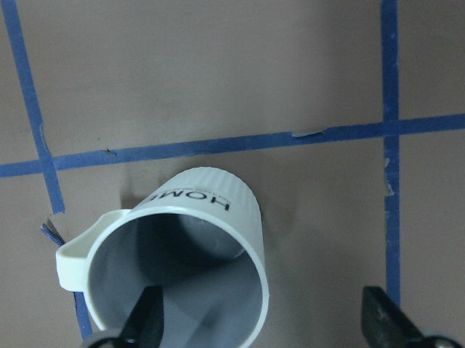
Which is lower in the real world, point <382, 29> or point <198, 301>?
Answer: point <382, 29>
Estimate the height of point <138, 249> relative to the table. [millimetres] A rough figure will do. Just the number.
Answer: 40
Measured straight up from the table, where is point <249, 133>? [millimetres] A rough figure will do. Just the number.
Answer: 0
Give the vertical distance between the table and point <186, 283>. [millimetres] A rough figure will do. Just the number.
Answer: 30
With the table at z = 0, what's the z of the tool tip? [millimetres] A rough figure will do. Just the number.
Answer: 85
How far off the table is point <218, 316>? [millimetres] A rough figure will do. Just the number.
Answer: 61
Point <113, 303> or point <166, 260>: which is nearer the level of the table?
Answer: point <166, 260>
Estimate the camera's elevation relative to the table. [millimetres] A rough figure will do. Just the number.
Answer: 228
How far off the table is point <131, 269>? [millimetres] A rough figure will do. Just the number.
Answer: 55
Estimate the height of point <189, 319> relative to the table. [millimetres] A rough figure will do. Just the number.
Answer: 62
